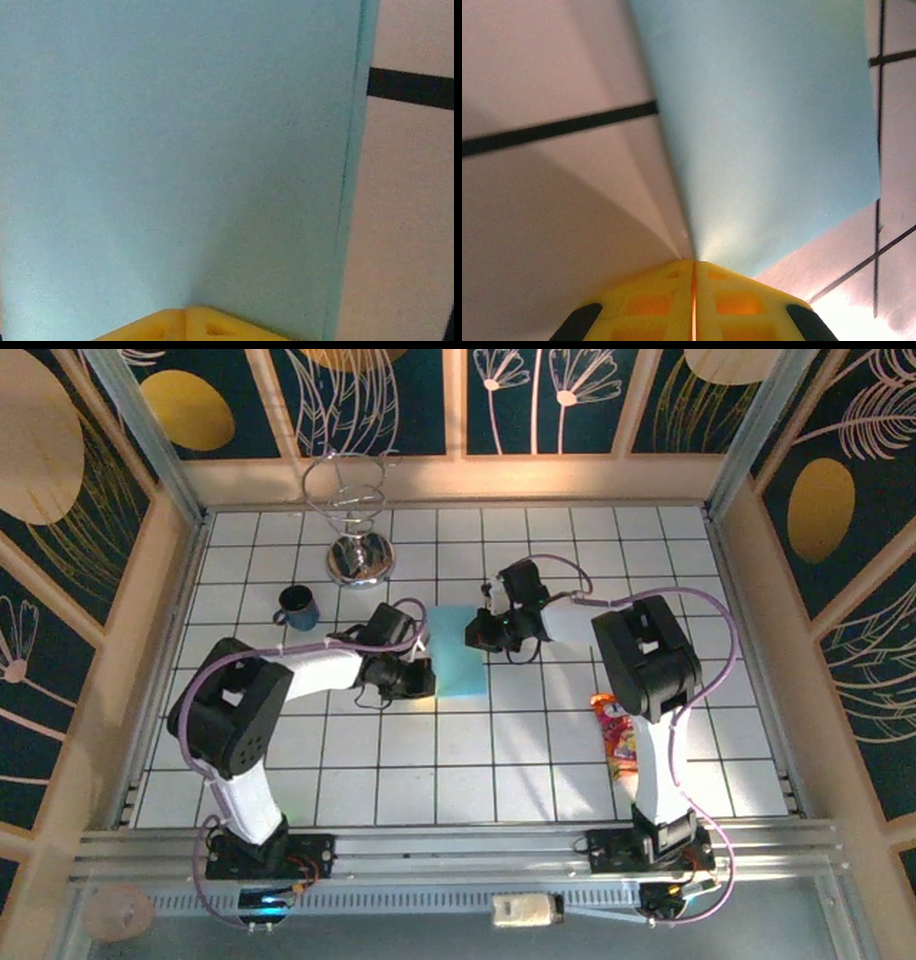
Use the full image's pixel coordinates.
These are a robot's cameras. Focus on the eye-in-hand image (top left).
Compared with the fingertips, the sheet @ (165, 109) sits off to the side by 0.4 centimetres to the left.
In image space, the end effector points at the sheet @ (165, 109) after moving up.
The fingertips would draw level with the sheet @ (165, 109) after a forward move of 0.6 centimetres.
